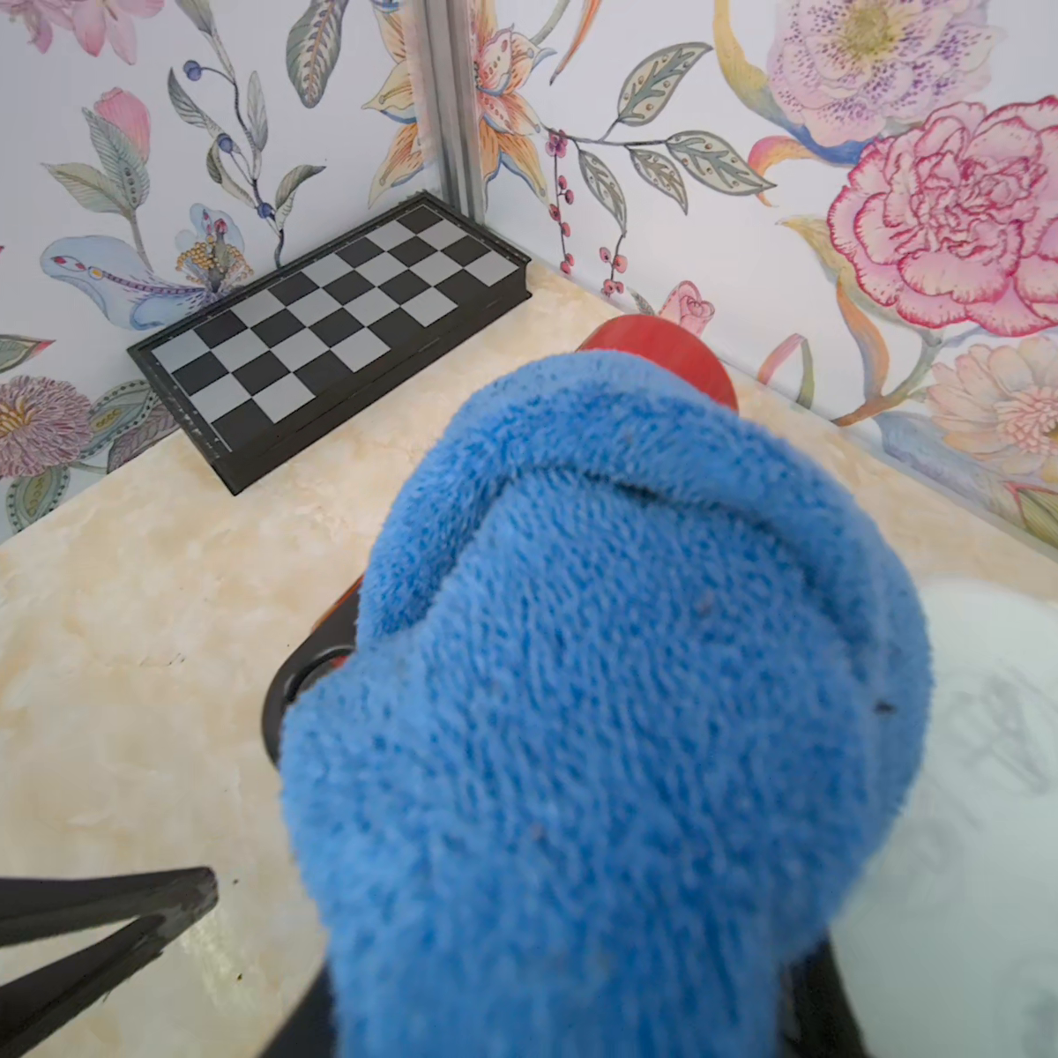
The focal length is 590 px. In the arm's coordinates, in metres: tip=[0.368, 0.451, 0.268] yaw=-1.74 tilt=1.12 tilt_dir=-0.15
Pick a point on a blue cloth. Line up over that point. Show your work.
Blue cloth: pixel (620, 897)
Going straight down, the gripper lands at: (539, 950)
Error right in the picture ≈ 0.010 m
Error up in the picture ≈ -0.011 m, after correcting for the viewing angle (in raw pixels, the point is above the landing spot)
Picture right, in the arm's axes = (cos(yaw), sin(yaw)) = (cos(-1.74), sin(-1.74)) = (-0.168, -0.986)
Picture up, in the arm's axes = (-sin(yaw), cos(yaw)) = (0.986, -0.168)
Move = error right × picture right + error up × picture up = 0.010 × (-0.168, -0.986) + (-0.011) × (0.986, -0.168) = (-0.013, -0.008) m
Goal = tip + move = (0.368, 0.451) + (-0.013, -0.008) = (0.355, 0.443) m
Distance to move = √((-0.013)² + (-0.008)²) = 0.015 m
Lined up to begin with (within 0.02 m)? 0.015 < 0.02, so yes
